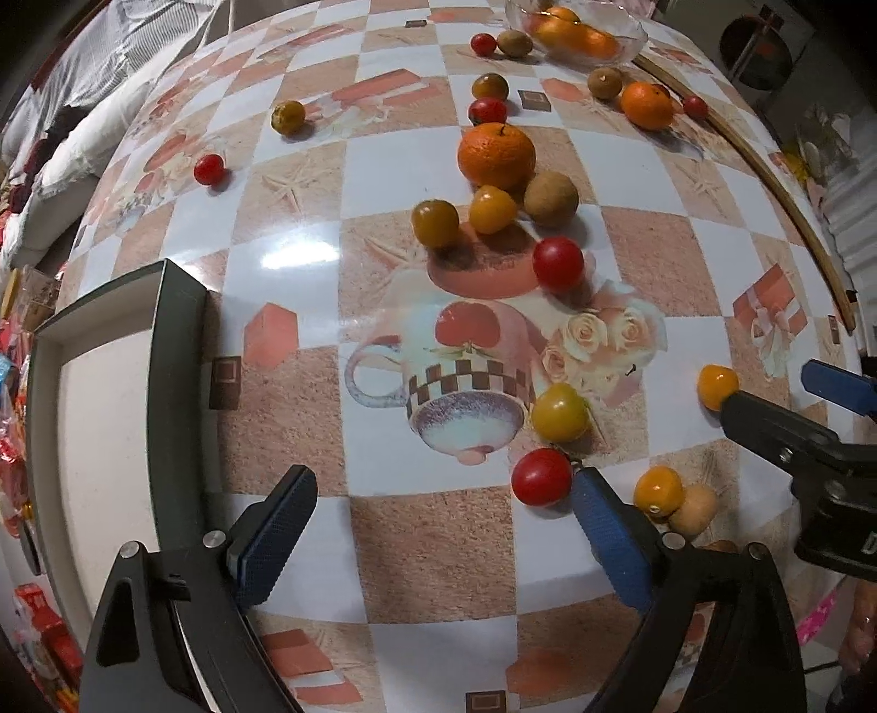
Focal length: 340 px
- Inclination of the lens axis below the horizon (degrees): 78
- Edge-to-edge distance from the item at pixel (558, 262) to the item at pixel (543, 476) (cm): 6.2
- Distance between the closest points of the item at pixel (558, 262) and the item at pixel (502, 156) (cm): 3.2
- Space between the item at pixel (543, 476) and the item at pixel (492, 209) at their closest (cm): 9.1
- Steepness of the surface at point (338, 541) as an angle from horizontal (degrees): 0
